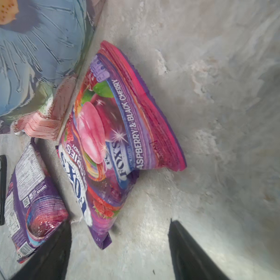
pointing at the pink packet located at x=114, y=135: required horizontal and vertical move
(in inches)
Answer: Left by 0.1 in, up by 1.5 in.
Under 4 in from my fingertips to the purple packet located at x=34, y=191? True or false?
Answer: False.
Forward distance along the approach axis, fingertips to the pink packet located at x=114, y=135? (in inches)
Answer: 1.7 in.
